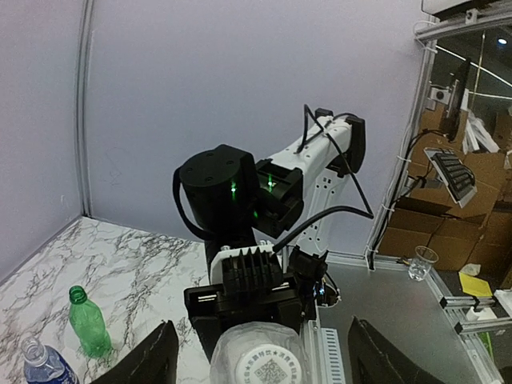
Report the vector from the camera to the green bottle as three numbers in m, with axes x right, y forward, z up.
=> (-0.287, 0.349, -0.198)
